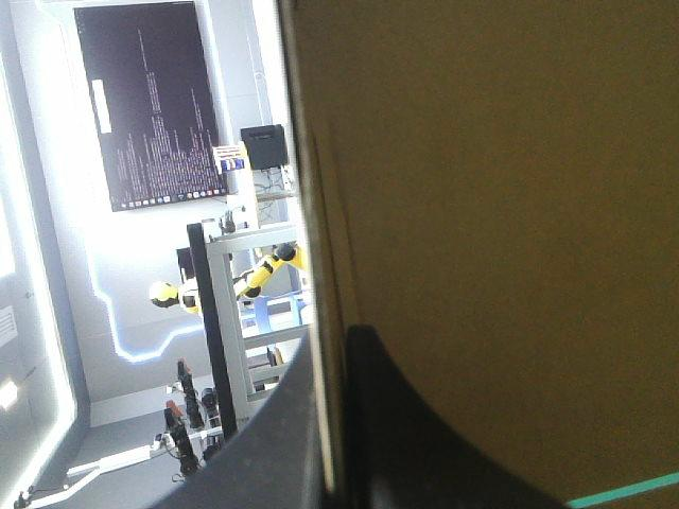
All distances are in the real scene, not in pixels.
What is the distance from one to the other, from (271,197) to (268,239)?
208.2 cm

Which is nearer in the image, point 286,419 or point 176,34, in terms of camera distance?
point 286,419

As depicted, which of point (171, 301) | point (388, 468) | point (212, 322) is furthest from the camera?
point (171, 301)

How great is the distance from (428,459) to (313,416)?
20 millimetres

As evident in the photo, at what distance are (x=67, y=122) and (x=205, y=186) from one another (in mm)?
1205

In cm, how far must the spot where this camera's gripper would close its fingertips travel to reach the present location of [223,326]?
167.0

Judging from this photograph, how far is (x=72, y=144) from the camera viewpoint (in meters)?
4.380

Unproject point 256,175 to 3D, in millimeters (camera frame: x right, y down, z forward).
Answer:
(-626, -421, 4158)

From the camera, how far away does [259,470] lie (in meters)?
0.066

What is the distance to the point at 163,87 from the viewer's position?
4.489 m

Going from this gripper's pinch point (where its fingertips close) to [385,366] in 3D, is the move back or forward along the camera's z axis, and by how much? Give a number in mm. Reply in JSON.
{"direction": "back", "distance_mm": 24}

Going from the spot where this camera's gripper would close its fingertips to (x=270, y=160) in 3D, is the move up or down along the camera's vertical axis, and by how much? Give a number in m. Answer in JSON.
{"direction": "up", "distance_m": 0.566}

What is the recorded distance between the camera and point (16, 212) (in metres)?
4.035

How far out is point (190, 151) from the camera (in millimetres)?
4551

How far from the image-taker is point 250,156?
405.4 cm

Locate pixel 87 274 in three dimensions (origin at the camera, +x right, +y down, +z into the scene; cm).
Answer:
(-209.0, 38.7, 446.5)

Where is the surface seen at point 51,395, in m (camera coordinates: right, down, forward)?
(-2.220, 1.307, 4.151)

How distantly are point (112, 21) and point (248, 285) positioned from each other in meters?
2.743

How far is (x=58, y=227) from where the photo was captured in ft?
14.447

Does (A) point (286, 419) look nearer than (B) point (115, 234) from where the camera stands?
Yes

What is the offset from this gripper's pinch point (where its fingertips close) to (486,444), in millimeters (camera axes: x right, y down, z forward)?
(48, 39, 53)

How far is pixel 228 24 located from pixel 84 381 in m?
3.294

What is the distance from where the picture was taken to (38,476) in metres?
3.903

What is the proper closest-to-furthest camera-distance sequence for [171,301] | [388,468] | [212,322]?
[388,468] < [212,322] < [171,301]

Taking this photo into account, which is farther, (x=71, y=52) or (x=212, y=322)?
(x=71, y=52)

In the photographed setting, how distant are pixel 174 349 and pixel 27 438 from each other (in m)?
1.229

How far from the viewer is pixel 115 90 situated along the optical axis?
173.98 inches
